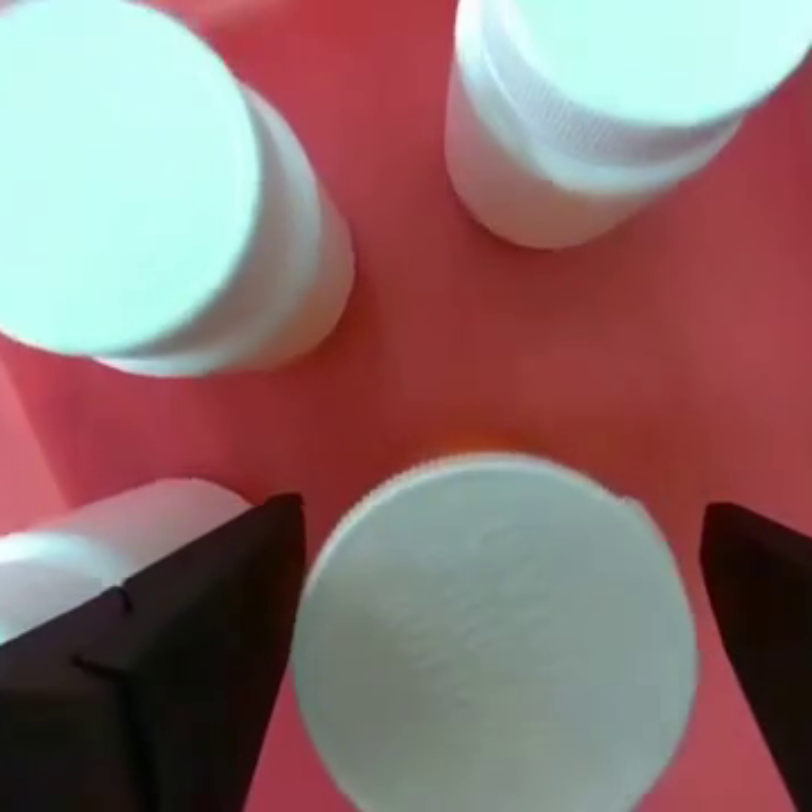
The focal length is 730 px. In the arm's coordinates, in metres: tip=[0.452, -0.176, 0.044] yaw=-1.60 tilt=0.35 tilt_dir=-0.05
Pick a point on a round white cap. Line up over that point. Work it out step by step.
Round white cap: pixel (497, 655)
Where the gripper would land: (517, 541)
Gap right in the image ≈ -0.006 m
Gap up in the image ≈ -0.007 m
Image right, in the arm's axes = (cos(yaw), sin(yaw)) = (cos(-1.60), sin(-1.60)) = (-0.029, -1.000)
Image up, in the arm's axes = (-sin(yaw), cos(yaw)) = (1.000, -0.029)
Move = gap right * image right + gap up * image up = -0.006 * (-0.029, -1.000) + (-0.007) * (1.000, -0.029) = (-0.007, 0.006) m
Target = tip + move = (0.452, -0.176) + (-0.007, 0.006) = (0.445, -0.170) m
Length of the move = sqrt((-0.007)^2 + 0.006^2) = 0.009 m
Lined up already (within 0.02 m)? 0.009 < 0.02, so yes
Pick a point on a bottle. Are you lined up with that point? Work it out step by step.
Bottle: pixel (607, 89)
Where the gripper would land: (517, 541)
Gap right in the image ≈ 0.006 m
Gap up in the image ≈ 0.051 m
Image right, in the arm's axes = (cos(yaw), sin(yaw)) = (cos(-1.60), sin(-1.60)) = (-0.029, -1.000)
Image up, in the arm's axes = (-sin(yaw), cos(yaw)) = (1.000, -0.029)
Move = gap right * image right + gap up * image up = 0.006 * (-0.029, -1.000) + 0.051 * (1.000, -0.029) = (0.051, -0.007) m
Target = tip + move = (0.452, -0.176) + (0.051, -0.007) = (0.503, -0.183) m
Length of the move = sqrt(0.051^2 + (-0.007)^2) = 0.051 m
Lined up (within 0.02 m)? 0.051 >= 0.02, so no
